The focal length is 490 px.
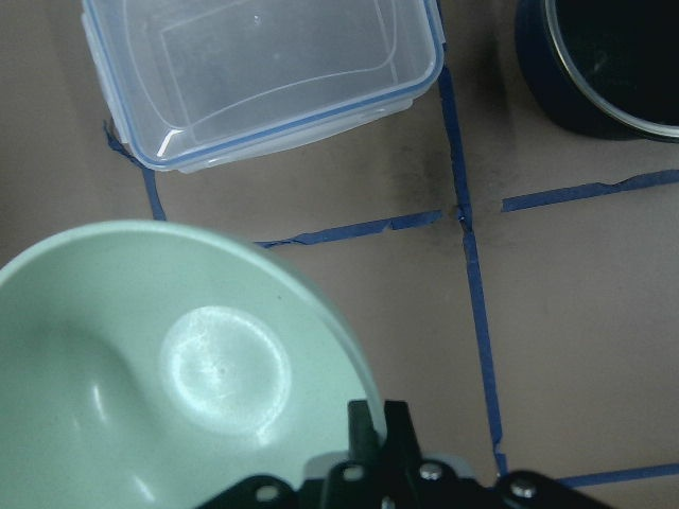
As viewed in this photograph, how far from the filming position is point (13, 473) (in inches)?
6.26

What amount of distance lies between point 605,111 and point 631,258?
14.7 centimetres

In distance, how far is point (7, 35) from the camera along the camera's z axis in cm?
37.7

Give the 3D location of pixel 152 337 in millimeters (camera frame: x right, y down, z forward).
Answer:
(-72, 32, 183)

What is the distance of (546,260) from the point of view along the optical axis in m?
0.377

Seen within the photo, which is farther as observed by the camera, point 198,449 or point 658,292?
point 658,292

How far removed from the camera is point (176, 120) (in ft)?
1.156

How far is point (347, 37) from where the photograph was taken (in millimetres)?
357

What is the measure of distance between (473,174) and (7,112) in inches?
14.54

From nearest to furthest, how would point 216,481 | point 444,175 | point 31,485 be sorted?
point 31,485, point 216,481, point 444,175

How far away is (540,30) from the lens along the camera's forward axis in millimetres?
279

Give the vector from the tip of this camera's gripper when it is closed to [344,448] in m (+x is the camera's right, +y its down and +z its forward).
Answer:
(-0.011, 0.009, 0.011)

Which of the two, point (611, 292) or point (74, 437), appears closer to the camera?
point (74, 437)

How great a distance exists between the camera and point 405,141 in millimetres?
370

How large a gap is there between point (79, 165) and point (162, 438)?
0.283 meters

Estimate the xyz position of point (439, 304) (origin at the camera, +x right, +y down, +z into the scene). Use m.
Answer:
(0.074, 0.043, 0.389)

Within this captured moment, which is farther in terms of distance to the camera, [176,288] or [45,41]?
[45,41]

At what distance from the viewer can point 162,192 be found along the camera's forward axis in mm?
390

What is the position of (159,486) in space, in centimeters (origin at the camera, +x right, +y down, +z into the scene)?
(-7.1, 9.0, 18.6)

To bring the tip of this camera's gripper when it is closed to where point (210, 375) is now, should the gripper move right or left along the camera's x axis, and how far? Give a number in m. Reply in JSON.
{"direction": "left", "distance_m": 0.063}

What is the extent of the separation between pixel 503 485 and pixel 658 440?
14.86 inches

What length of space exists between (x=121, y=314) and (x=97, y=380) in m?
0.029

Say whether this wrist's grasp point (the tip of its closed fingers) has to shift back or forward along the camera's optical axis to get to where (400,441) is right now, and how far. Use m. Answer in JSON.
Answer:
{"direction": "back", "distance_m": 0.029}

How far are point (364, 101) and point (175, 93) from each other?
0.161 m

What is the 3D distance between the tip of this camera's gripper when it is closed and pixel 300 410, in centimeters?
3.6

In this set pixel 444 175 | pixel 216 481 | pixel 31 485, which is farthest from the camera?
pixel 444 175

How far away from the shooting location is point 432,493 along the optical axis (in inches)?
4.14
